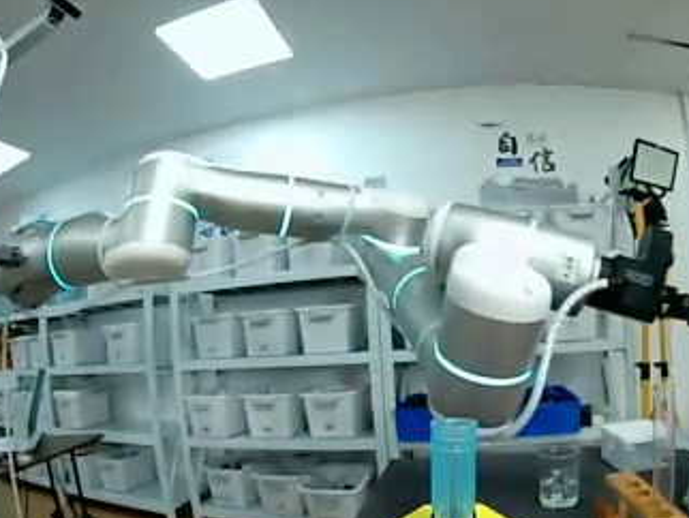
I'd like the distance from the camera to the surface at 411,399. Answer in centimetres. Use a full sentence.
The distance from the camera to the surface at 411,399 is 232.5 centimetres.
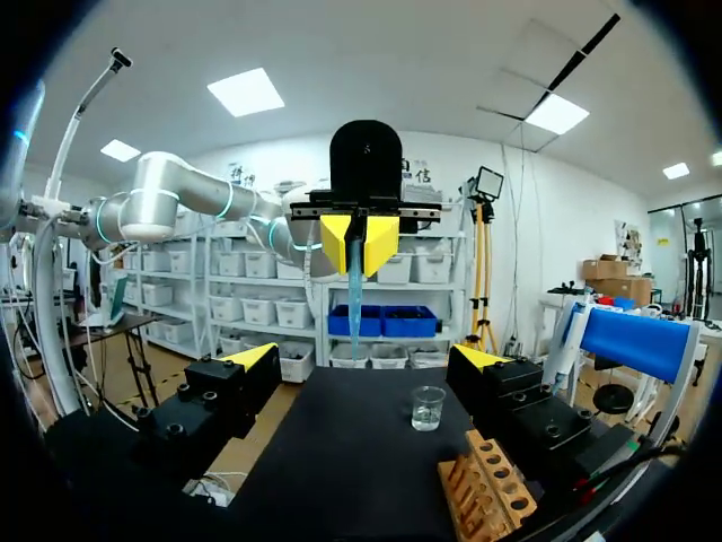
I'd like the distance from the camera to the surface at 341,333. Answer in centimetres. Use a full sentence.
The distance from the camera to the surface at 341,333 is 179.6 centimetres.
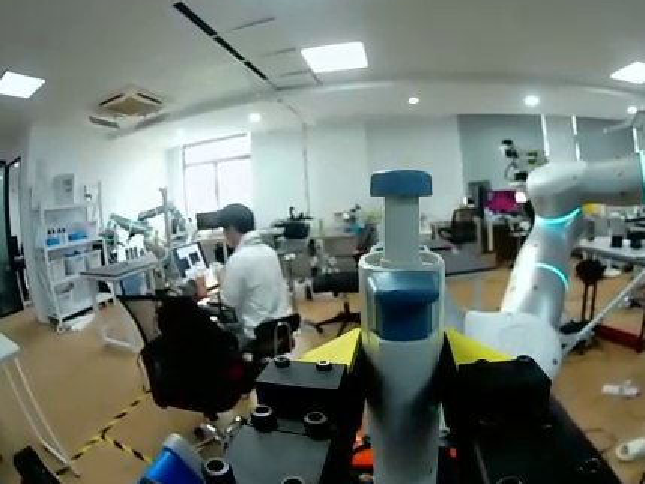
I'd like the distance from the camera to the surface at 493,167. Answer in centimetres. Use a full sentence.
The distance from the camera to the surface at 493,167 is 465.4 centimetres.
